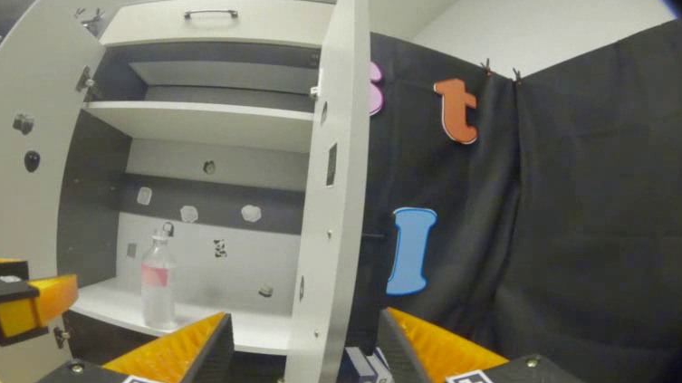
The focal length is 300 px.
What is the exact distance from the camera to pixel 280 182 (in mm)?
741

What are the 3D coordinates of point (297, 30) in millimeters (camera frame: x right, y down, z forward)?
(-75, -367, 493)

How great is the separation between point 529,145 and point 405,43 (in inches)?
23.59

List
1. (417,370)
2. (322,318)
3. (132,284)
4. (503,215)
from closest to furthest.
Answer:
(417,370)
(322,318)
(132,284)
(503,215)

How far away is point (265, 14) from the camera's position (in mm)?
488

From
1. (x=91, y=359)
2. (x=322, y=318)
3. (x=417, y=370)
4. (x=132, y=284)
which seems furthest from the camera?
(x=132, y=284)

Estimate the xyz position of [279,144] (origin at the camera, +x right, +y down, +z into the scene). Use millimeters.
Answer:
(-148, -131, 683)

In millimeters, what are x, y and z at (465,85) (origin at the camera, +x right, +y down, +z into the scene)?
(467, -431, 923)

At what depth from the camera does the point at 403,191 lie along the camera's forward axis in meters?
0.837

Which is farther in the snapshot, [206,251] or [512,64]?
[512,64]

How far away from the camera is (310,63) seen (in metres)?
0.560

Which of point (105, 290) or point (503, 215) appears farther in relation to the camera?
point (503, 215)

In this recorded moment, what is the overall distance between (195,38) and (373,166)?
59.7 cm

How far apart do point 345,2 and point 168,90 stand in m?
0.633

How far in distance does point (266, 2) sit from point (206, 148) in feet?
1.498

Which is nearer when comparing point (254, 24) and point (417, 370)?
point (417, 370)

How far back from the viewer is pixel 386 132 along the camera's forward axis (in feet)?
2.776

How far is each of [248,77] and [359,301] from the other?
0.759 meters

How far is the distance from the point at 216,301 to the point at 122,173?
1.584ft

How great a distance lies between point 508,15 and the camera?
3.243ft

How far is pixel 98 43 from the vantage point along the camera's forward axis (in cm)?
35.6

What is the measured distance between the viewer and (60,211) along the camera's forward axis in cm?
36.5

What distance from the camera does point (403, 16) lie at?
1.628 meters
